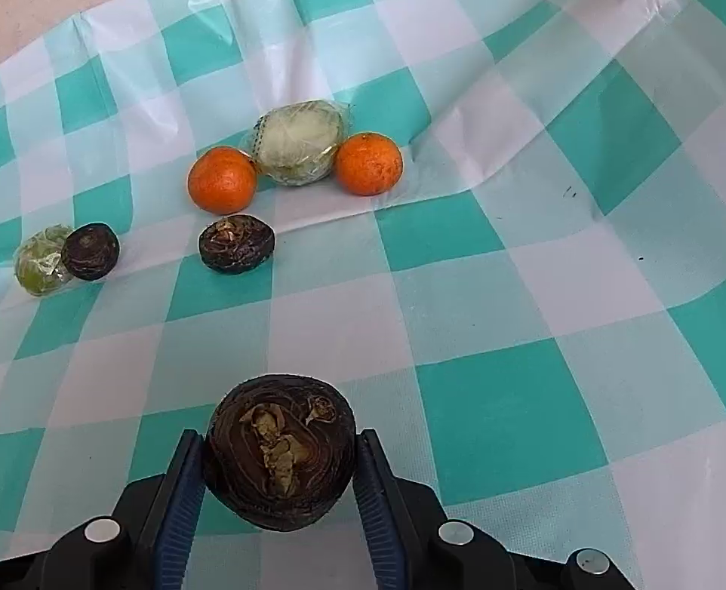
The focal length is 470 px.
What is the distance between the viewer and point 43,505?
14.5 centimetres

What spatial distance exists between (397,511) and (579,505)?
0.075 meters

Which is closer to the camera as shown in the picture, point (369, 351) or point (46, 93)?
point (369, 351)

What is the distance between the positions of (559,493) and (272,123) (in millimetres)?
259

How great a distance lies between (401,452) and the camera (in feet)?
0.482

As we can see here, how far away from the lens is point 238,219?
23.7 centimetres

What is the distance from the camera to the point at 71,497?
0.482 ft

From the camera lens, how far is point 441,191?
260mm

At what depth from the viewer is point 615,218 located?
0.200 m

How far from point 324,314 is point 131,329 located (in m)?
0.104

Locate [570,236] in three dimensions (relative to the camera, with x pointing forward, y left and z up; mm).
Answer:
(211, -103, 29)

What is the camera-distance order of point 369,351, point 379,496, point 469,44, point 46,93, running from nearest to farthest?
point 379,496 → point 369,351 → point 469,44 → point 46,93

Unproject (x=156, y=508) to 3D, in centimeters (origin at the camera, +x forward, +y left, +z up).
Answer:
(7.6, 3.9, -4.1)

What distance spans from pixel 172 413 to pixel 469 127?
218 millimetres

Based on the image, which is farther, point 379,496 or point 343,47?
point 343,47

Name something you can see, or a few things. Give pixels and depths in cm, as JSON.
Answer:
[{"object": "dark fruit", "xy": [280, 464], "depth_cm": 10.1}, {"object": "checked cloth", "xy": [502, 253], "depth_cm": 21.2}]

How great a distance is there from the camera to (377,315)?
196mm

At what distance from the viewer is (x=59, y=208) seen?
32.3cm
